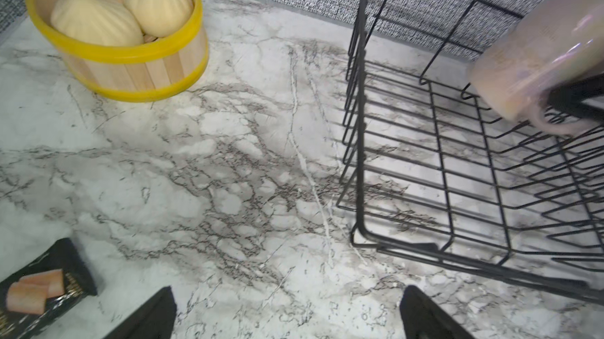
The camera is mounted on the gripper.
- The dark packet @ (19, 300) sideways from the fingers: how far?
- Left by 18.4 centimetres.
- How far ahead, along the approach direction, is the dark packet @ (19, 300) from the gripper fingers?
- 4.1 centimetres.
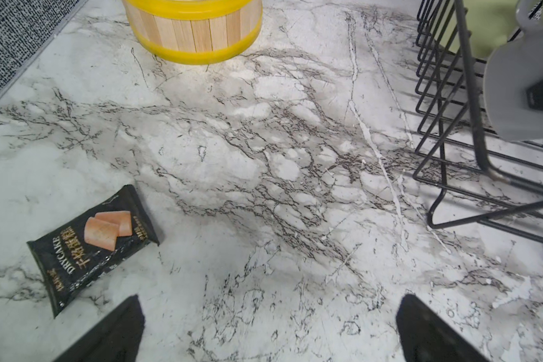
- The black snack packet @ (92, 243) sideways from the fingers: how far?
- Left by 12.1 centimetres.
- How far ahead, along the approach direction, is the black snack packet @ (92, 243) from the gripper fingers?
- 7.4 centimetres.
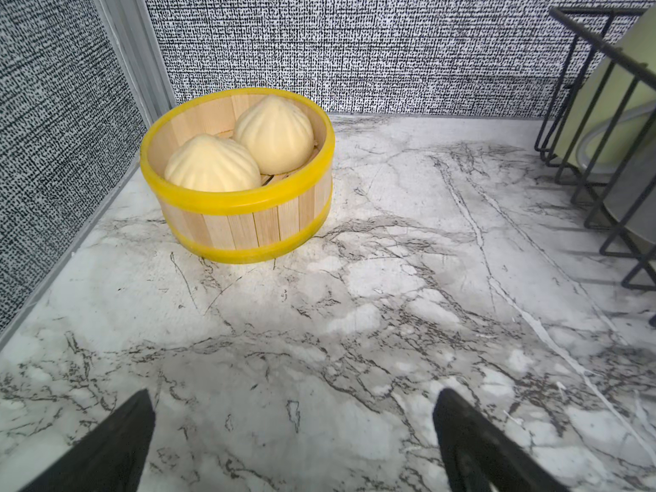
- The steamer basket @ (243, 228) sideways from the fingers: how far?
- Left by 3.1 centimetres.
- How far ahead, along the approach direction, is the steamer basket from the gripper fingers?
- 12.4 centimetres.
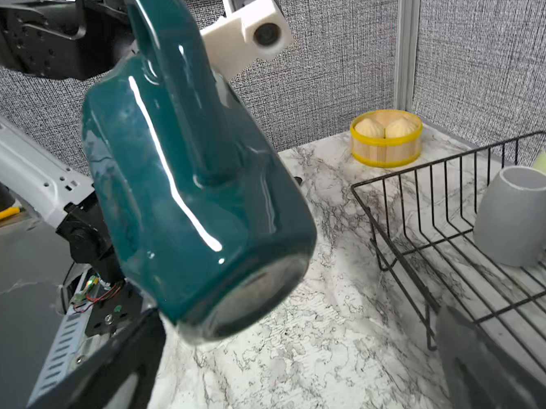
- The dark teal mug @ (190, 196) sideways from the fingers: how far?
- Left by 3.7 centimetres.
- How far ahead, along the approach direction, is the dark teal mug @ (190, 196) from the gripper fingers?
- 1.4 centimetres.
